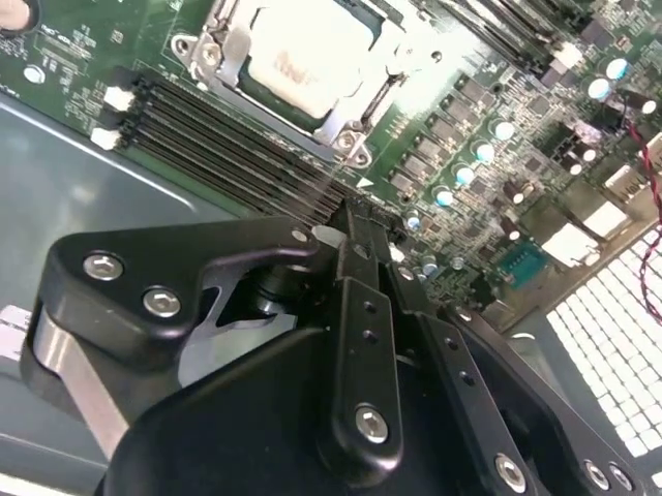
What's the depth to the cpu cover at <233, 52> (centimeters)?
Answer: approx. 17 cm
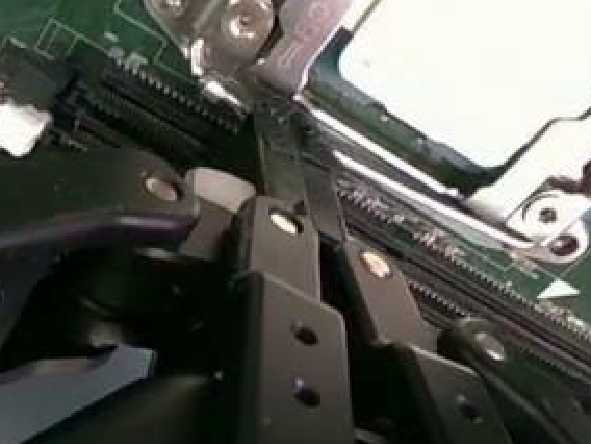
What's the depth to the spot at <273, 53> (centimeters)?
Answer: approx. 14 cm
